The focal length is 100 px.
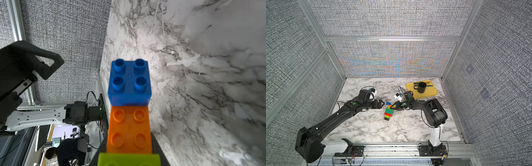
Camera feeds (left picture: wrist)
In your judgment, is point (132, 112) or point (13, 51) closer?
point (132, 112)

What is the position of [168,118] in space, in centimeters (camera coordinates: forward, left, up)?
(15.5, -5.1, -4.8)

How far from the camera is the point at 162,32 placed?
0.576 ft

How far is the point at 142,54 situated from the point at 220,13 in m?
0.139

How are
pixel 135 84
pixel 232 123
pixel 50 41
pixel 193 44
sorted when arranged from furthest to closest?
1. pixel 50 41
2. pixel 193 44
3. pixel 232 123
4. pixel 135 84

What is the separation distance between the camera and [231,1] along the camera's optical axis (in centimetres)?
9.9

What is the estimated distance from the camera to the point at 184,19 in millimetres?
142

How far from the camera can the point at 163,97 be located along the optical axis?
0.166 meters

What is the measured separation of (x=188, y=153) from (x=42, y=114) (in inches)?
18.98

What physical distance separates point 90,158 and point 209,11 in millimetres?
961

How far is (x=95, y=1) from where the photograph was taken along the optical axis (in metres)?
0.535

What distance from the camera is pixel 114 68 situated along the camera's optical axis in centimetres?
8.5

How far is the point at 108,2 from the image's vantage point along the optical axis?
55.7 cm

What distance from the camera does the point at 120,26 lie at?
14.53 inches

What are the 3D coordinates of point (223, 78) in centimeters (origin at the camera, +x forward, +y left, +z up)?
(10.2, -8.4, 0.4)

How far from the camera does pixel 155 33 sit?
19.2cm

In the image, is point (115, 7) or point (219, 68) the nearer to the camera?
point (219, 68)

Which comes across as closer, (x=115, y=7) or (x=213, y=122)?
(x=213, y=122)

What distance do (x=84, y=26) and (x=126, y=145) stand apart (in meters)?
0.664

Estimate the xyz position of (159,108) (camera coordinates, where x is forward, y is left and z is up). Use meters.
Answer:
(0.172, -0.043, -0.039)

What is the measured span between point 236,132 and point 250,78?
0.141ft

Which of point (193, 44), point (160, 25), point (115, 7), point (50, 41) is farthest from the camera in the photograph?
point (50, 41)

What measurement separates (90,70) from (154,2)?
24.51 inches
